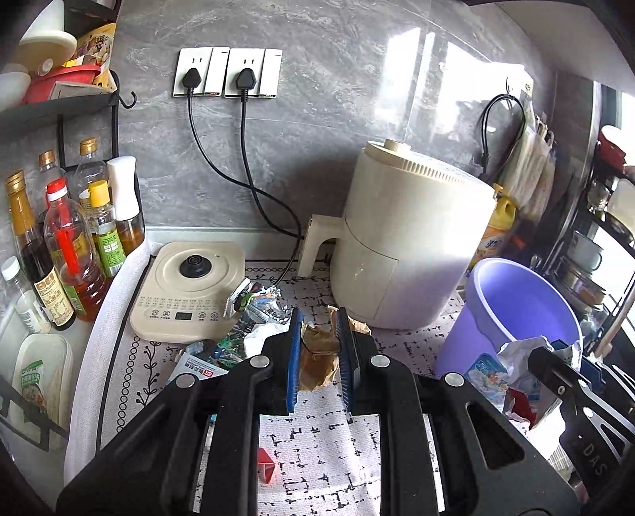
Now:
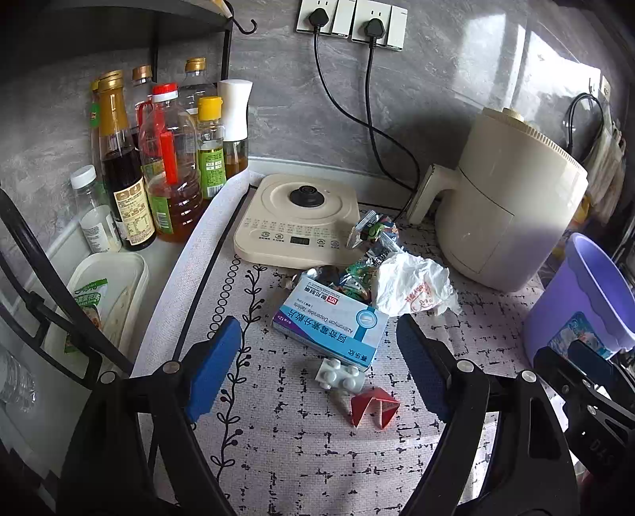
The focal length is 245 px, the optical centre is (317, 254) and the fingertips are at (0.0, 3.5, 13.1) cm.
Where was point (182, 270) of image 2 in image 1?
[93, 351]
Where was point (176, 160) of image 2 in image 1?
[75, 252]
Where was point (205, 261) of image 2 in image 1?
[112, 339]
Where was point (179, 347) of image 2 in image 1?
[100, 422]
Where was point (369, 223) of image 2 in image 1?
[243, 292]
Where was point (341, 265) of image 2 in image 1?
[217, 338]
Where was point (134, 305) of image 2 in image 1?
[64, 383]
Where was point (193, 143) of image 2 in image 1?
[88, 234]
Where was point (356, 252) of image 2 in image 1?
[232, 322]
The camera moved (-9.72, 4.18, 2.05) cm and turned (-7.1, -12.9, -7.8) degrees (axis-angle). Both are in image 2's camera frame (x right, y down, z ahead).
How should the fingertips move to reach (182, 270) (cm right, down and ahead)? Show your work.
Same point in image 1: (93, 351)
Lens distortion: too large to triangulate
Depth by eye ≈ 24.8 cm
Right of the camera ≈ -15.3 cm
Down from the camera ≈ 1.9 cm
Offset = (right, down, depth) - fingertips = (-15.3, 1.9, 24.8) - (0.0, 3.5, 13.1) = (-15.3, -1.6, 11.7) cm
Between the fingers? no
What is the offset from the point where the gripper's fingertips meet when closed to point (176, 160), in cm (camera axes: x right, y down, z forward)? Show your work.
Same point in image 1: (75, 252)
Lens distortion: too large to triangulate
Depth by eye ≈ 24.4 cm
Right of the camera ≈ -16.9 cm
Down from the camera ≈ -11.2 cm
Offset = (right, down, depth) - fingertips = (-16.9, -11.2, 24.4) - (0.0, 3.5, 13.1) = (-16.9, -14.7, 11.3) cm
Between the fingers? no
